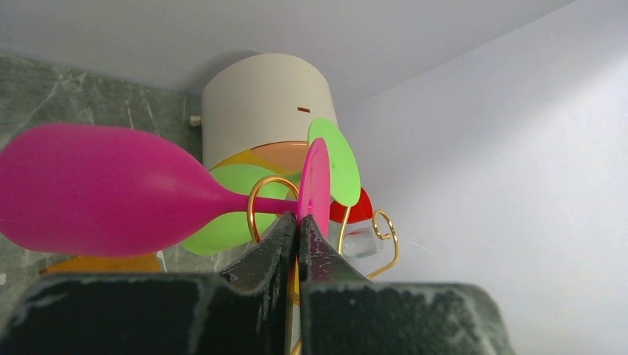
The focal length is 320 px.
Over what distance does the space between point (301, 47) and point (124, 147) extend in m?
0.514

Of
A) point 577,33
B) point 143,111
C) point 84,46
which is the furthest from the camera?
point 577,33

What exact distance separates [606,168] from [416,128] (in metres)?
0.440

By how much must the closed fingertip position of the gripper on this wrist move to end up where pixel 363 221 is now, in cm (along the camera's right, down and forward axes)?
(13.3, 8.9, 66.4)

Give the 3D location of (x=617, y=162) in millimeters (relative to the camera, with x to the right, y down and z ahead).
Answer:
(687, -39, 714)

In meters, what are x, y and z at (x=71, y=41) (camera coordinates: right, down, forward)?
(-0.316, -0.181, 0.413)

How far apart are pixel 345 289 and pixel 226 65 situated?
23.88 inches

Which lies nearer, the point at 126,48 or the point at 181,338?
the point at 181,338

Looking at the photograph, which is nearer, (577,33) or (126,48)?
(126,48)

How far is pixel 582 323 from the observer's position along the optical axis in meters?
0.756

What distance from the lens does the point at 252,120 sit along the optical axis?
0.460m

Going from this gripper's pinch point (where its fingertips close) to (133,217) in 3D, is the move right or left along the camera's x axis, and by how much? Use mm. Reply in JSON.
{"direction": "left", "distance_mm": 67}

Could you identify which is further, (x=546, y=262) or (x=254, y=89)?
(x=546, y=262)

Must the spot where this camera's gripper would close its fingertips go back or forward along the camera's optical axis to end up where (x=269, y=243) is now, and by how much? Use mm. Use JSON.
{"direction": "back", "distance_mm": 47}

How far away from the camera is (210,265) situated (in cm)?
54.3

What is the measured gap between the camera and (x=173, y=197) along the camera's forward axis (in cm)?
13.5

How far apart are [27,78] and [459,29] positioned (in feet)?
2.559

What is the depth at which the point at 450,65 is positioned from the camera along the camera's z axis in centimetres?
86.9

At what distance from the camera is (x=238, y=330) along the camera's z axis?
0.045 m

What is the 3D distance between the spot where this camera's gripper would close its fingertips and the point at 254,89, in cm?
37.3

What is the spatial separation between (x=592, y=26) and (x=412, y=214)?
0.609 meters

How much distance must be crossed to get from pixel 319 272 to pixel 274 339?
22mm

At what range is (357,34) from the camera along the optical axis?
60.3cm

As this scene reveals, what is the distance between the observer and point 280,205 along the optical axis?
0.150 metres

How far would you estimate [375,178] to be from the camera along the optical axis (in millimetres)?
983

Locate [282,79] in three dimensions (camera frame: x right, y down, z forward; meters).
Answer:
(-0.047, -0.153, 0.489)

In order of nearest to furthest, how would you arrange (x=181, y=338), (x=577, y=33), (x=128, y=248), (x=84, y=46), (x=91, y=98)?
(x=181, y=338)
(x=128, y=248)
(x=84, y=46)
(x=91, y=98)
(x=577, y=33)
